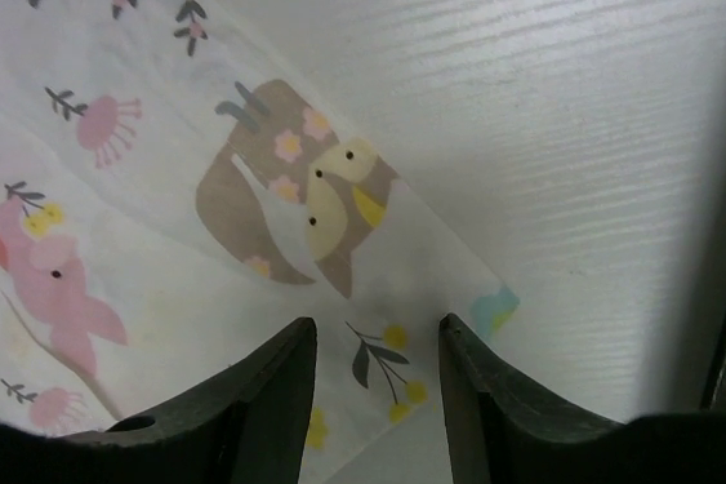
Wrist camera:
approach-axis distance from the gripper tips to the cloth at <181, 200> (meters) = 0.033
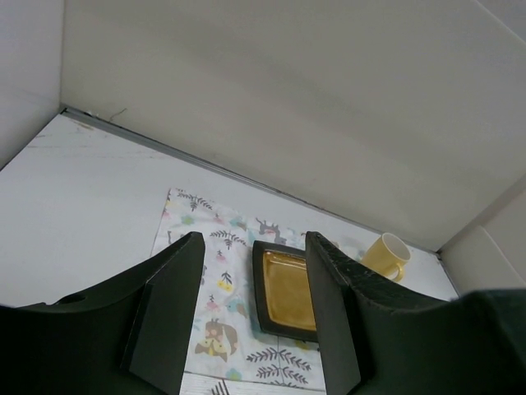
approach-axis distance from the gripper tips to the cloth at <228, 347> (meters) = 0.050
